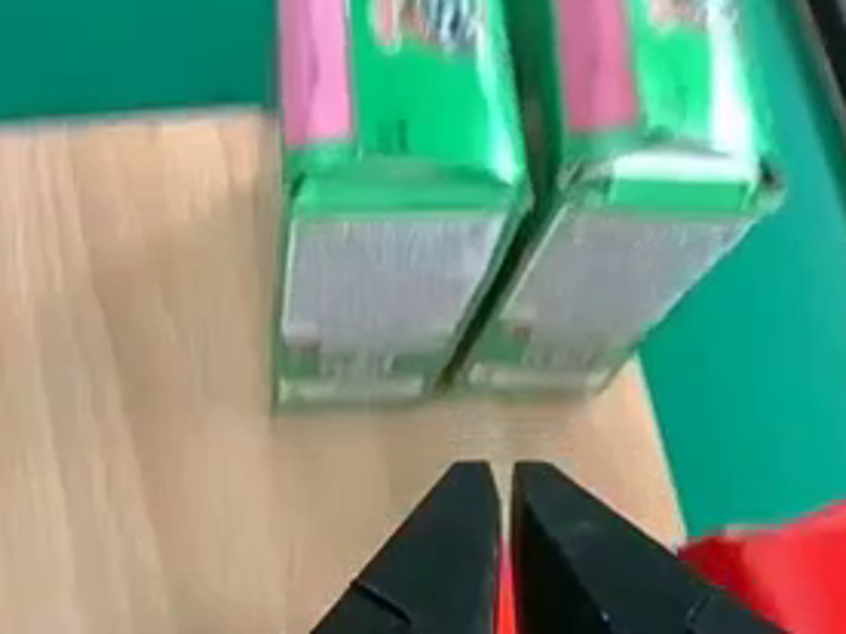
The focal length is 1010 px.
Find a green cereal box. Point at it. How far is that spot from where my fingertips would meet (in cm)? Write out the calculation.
Where the fingertips would meet: pixel (523, 524), depth ≈ 10.9 cm
Green cereal box: pixel (393, 71), depth ≈ 16.2 cm
Ahead = object depth - fingertip depth = 16.2 - 10.9 = 5.3 cm
Right of the fingertips ≈ -1.6 cm
Down from the fingertips ≈ -6.4 cm
Straight-line distance = √(ahead² + right² + down²) = √(5.3² + (-1.6)² + (-6.4)²) = 8.5 cm
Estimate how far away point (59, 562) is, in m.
0.246
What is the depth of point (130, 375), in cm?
26.4
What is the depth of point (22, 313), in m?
0.265
